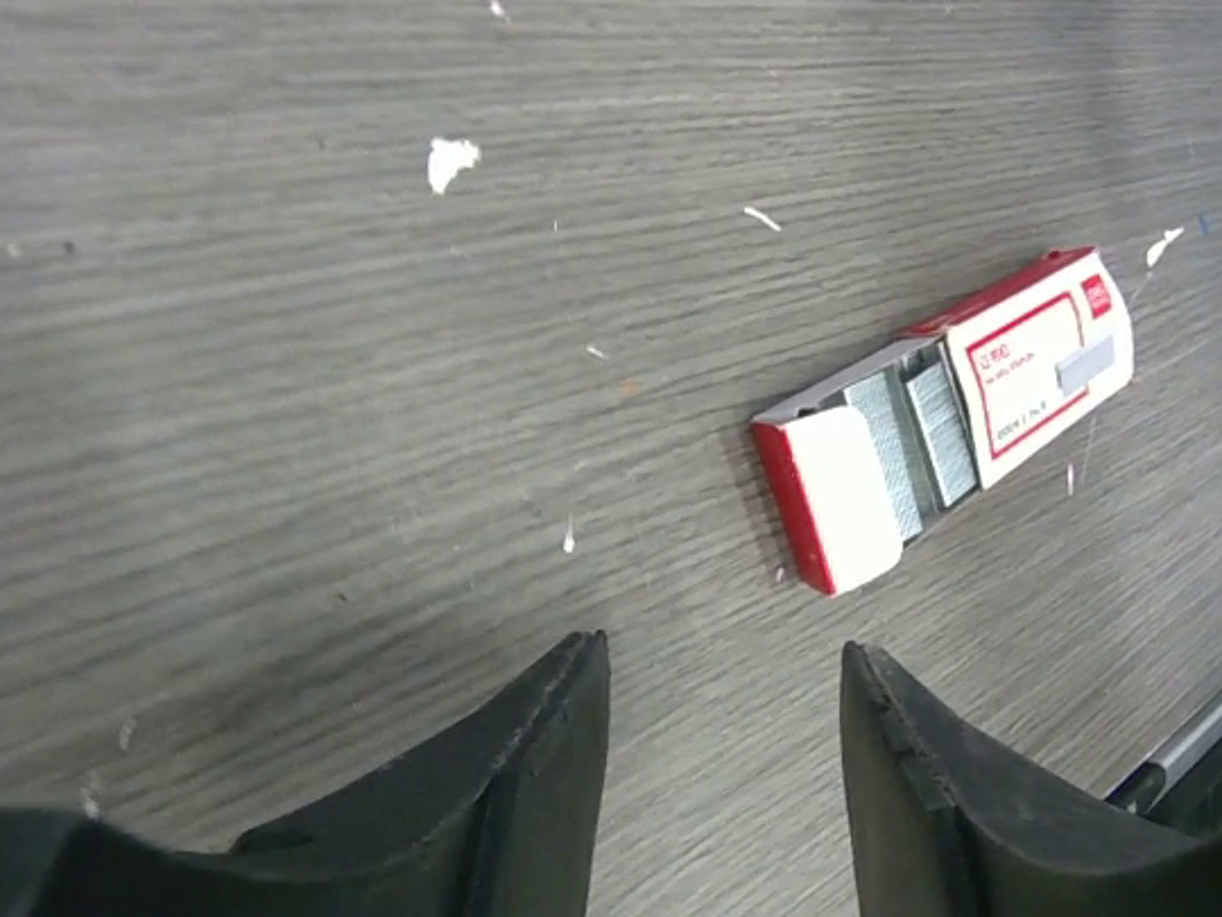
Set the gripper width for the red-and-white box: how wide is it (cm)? About 3.9 centimetres
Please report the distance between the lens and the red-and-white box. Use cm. About 20.5 centimetres
